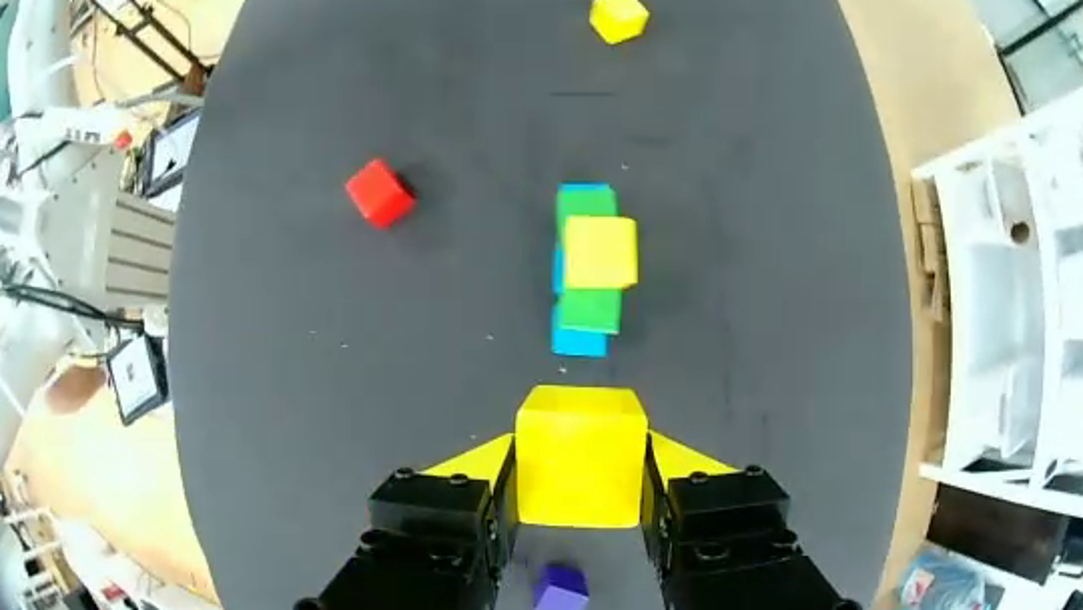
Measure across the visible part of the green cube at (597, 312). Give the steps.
True size ~ 3.2 cm
Edges: (560, 312), (620, 312)
Apparent size = 620 - 560 = 60 px
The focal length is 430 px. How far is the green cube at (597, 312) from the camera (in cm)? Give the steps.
Distance = focal length * true size / apparent size = 430 * 3.2 / 60 = 22.9 cm
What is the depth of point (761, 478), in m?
0.077
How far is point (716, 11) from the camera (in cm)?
32.8
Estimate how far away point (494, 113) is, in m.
0.286
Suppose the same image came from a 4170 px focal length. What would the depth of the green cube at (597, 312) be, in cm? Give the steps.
Distance = focal length * true size / apparent size = 4170 * 3.2 / 60 = 222.4 cm
